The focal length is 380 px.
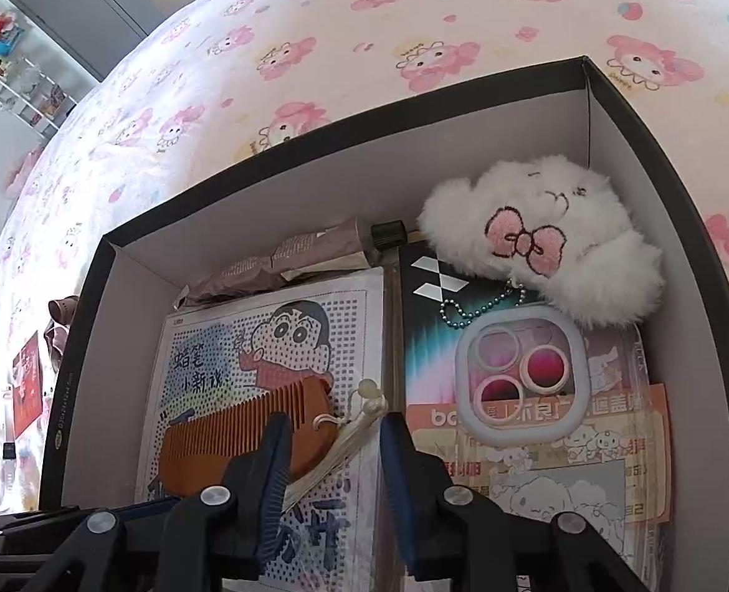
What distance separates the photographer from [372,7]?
15.30 inches

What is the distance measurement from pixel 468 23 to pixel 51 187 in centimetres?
84.5

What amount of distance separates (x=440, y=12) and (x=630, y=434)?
434 millimetres

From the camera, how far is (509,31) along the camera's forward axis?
283 mm

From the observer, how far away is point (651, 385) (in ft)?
0.36

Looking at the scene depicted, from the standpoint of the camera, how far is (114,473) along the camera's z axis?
0.605 feet

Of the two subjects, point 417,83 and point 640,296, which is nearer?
point 640,296

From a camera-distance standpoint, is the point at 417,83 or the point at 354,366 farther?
the point at 417,83

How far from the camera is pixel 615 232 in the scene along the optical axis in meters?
0.11

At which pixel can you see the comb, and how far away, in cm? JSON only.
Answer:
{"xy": [228, 440], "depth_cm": 17.5}

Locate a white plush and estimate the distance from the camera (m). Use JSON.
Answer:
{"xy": [546, 222], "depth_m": 0.126}

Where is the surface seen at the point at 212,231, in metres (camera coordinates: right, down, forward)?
(-0.088, -0.039, 0.210)

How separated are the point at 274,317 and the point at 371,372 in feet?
0.22

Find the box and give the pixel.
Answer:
[670,172]

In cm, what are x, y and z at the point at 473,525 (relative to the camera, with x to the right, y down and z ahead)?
(2.3, 4.6, 6.5)

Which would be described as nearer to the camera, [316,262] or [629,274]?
[629,274]

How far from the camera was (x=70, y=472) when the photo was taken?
155 millimetres

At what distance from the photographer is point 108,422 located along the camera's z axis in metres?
0.19

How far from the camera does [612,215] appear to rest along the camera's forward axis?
0.363 feet

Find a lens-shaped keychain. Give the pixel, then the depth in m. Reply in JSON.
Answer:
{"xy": [518, 377], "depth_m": 0.127}

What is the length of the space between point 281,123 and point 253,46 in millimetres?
223
